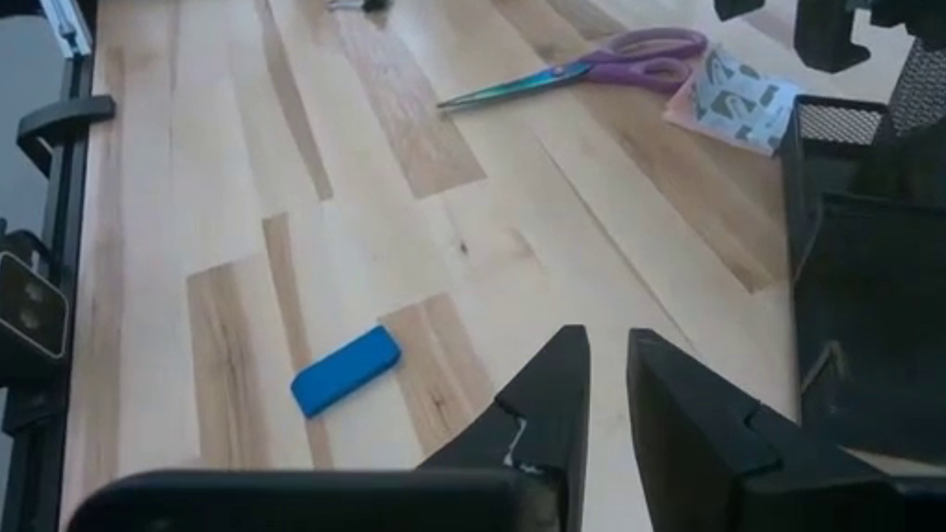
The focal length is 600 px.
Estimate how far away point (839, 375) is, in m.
0.23
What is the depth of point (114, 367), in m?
0.29
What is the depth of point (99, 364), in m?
0.29
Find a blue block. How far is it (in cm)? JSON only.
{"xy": [360, 360], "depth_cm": 28.1}
